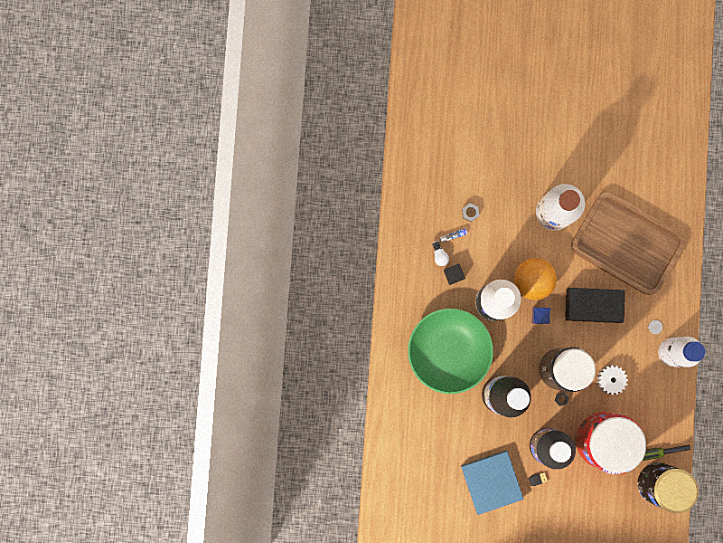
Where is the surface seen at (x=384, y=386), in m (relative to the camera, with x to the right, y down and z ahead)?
(0.037, 0.184, 1.975)

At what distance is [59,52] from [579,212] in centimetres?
151.7

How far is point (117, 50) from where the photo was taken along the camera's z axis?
290.3cm

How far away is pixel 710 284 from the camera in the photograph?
2.863 metres

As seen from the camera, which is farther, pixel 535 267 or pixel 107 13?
pixel 107 13

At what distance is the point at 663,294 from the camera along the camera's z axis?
1986 millimetres

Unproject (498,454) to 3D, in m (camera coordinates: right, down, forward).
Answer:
(0.215, 0.288, 1.946)

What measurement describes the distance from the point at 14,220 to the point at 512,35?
138.2 cm

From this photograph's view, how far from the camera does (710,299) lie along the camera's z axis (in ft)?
9.385

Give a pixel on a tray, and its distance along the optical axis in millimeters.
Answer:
(628,243), 1988 millimeters

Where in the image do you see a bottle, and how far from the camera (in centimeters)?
[560,207], 186.4 centimeters

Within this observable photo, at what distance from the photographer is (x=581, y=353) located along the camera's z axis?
1829 millimetres

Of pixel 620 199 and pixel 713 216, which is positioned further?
pixel 713 216

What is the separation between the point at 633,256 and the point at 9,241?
60.38 inches

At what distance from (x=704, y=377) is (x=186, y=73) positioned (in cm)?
139.1

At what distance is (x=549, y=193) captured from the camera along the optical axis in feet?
6.204

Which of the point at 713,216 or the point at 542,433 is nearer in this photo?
the point at 542,433

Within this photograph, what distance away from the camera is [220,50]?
2.903m

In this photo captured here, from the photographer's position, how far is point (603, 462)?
72.75 inches
